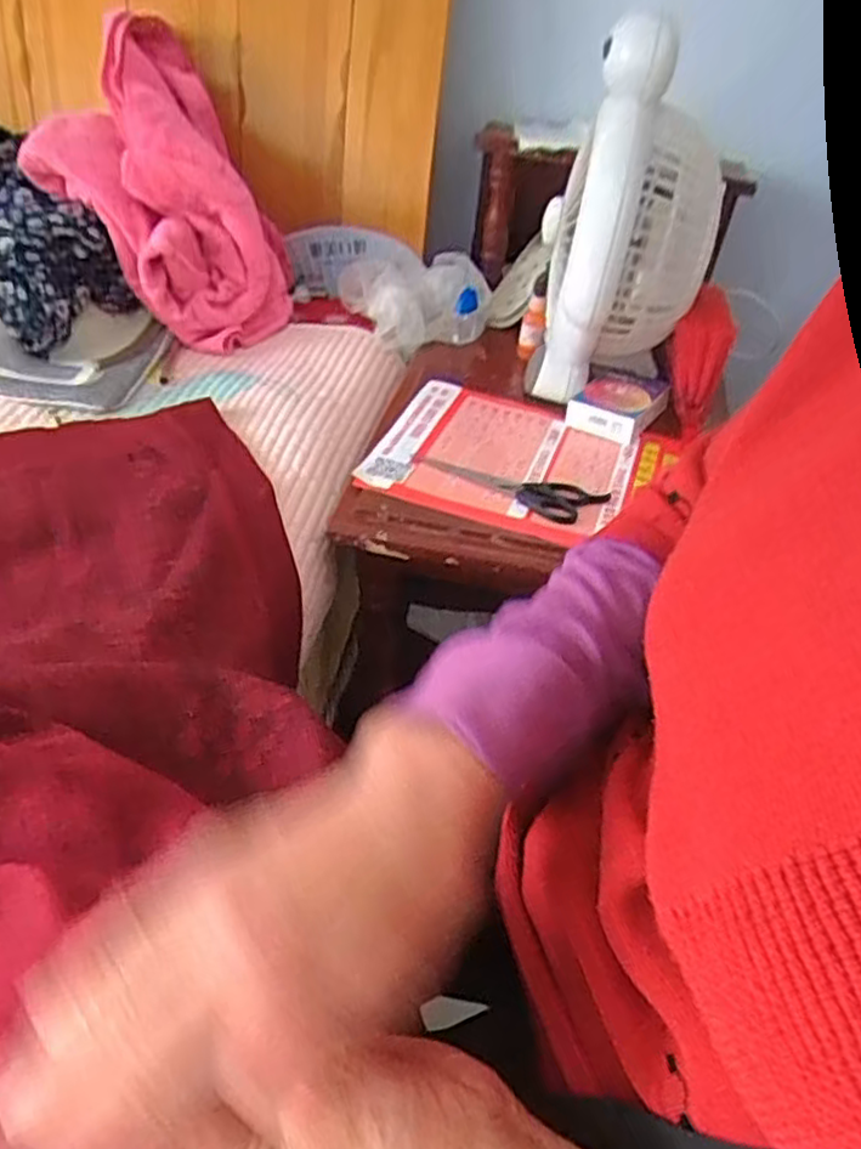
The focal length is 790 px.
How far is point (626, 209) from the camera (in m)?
0.68
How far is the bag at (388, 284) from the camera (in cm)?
89.3
